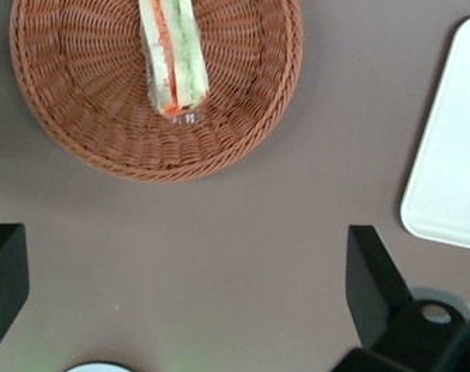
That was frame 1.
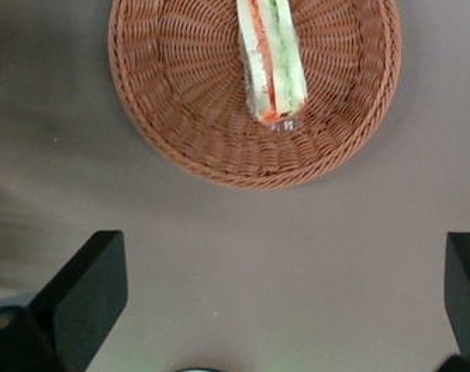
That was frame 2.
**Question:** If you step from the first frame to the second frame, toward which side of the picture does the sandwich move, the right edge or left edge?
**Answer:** right edge

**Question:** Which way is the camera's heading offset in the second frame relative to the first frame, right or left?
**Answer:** left

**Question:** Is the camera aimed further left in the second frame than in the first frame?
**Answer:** yes

